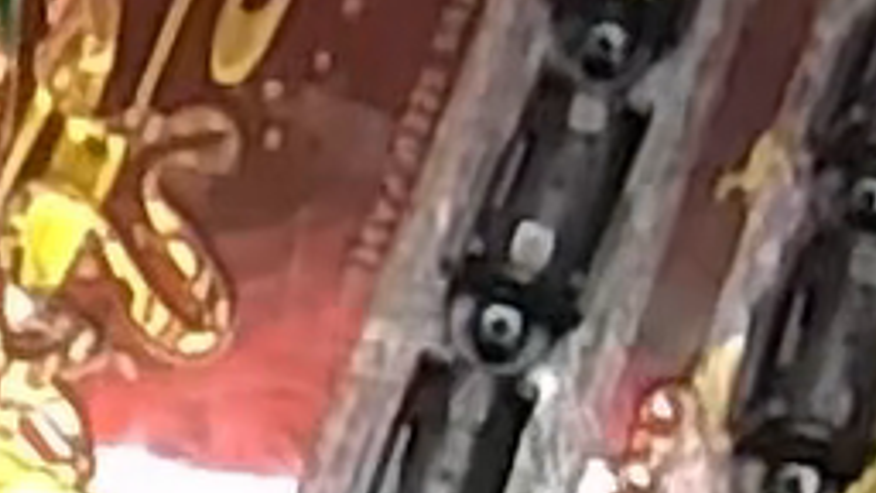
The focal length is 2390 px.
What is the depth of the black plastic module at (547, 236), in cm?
27.6
